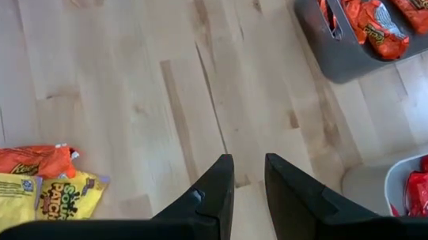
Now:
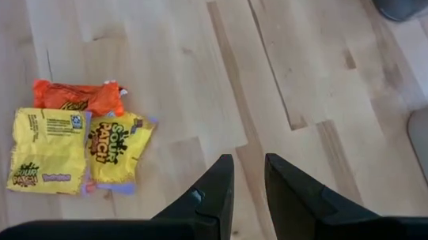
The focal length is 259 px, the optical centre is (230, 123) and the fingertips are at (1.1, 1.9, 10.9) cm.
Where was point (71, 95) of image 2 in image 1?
[23, 157]
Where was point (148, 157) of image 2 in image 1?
[99, 216]
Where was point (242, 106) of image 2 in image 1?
[190, 164]
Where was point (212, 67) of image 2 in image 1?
[163, 126]
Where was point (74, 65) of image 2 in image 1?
[28, 123]
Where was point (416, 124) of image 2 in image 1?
[350, 180]
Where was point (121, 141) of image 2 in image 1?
[72, 203]
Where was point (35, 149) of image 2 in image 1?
out of view
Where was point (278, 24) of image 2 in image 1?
[227, 85]
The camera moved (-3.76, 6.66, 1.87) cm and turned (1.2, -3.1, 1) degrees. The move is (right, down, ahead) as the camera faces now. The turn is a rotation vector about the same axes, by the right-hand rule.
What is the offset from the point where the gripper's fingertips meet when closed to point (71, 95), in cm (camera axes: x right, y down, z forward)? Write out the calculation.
Same point in image 1: (23, 157)
Lens distortion: small
Corrected for the turn = (23, 157) rotated by (-1.2, 3.1, -1) degrees = (45, 164)
Disparity in y = 164 - 95 = 69 px
Pixels from centre = 164 - 123 = 41 px
Depth = (focal length * move down - pixels from centre * move ahead) / disparity = (259 * 6.66 - 41 * 1.87) / 69 = (1724.94 - 76.67) / 69 = 1648.27 / 69 = 23.9 cm
Right of the camera = (x - centre x) * depth / focal length = (71 - 230) * 23.9 / 259 = -14.7 cm
Down from the camera = (y - centre y) * depth / focal length = (95 - 123) * 23.9 / 259 = -2.6 cm
From the fingertips = (right, down, depth) - fingertips = (-14.7, -2.6, 23.9) - (1.1, 1.9, 10.9) = (-15.8, -4.5, 13.0) cm
Would the fingertips close on that exact spot? no
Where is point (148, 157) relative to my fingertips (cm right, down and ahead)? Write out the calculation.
Same point in image 1: (99, 216)
Lens distortion: small
Corrected for the turn = (99, 216) rotated by (-1.2, 3.1, -1) degrees = (117, 222)
Disparity in y = 222 - 157 = 65 px
Pixels from centre = 222 - 123 = 99 px
Depth = (focal length * move down - pixels from centre * move ahead) / disparity = (259 * 6.66 - 99 * 1.87) / 65 = (1724.94 - 185.13) / 65 = 1539.81 / 65 = 23.7 cm
Right of the camera = (x - centre x) * depth / focal length = (148 - 230) * 23.7 / 259 = -7.5 cm
Down from the camera = (y - centre y) * depth / focal length = (157 - 123) * 23.7 / 259 = 3.1 cm
From the fingertips = (right, down, depth) - fingertips = (-7.5, 3.1, 23.7) - (1.1, 1.9, 10.9) = (-8.6, 1.2, 12.8) cm
Would the fingertips close on that exact spot? no
